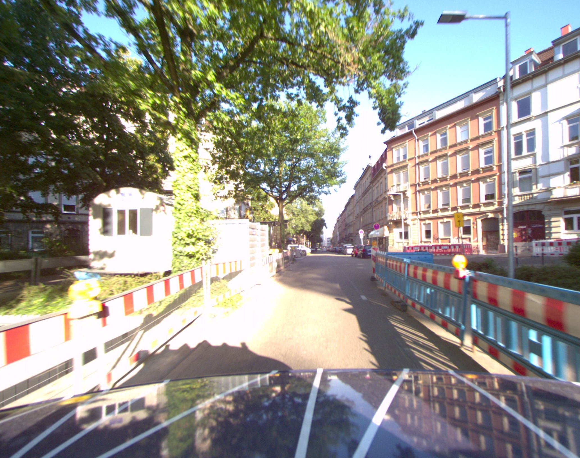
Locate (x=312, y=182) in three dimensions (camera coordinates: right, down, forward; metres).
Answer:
(1.80, -3.33, 18.76)

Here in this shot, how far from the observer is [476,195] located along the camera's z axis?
23.6 m

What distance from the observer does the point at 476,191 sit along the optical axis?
2366cm

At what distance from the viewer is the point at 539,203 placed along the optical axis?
19.2m

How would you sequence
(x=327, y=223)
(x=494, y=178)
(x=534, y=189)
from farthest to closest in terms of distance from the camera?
(x=327, y=223), (x=494, y=178), (x=534, y=189)

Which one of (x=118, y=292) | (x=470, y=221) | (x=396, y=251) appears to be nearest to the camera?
(x=118, y=292)

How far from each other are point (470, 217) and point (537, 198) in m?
5.51

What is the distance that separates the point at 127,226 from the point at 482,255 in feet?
86.8

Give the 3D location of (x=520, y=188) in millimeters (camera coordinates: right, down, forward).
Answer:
(20886, -3656, 20856)

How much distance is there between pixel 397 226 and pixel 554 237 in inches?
616

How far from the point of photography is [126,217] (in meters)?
9.28

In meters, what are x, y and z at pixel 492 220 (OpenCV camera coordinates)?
(19.61, -0.88, 22.47)

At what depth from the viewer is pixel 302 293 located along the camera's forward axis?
8.20 meters

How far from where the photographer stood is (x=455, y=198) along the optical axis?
1003 inches

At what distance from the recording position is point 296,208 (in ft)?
196

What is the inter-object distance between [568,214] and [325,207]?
4549 centimetres

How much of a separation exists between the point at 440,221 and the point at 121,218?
28586 millimetres

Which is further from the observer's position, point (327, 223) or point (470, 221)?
point (327, 223)

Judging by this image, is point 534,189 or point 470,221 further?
point 470,221

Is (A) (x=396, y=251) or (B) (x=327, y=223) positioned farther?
(B) (x=327, y=223)

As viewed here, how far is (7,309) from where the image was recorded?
235 inches

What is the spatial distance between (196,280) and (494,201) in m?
27.5

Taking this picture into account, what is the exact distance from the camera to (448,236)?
84.8ft
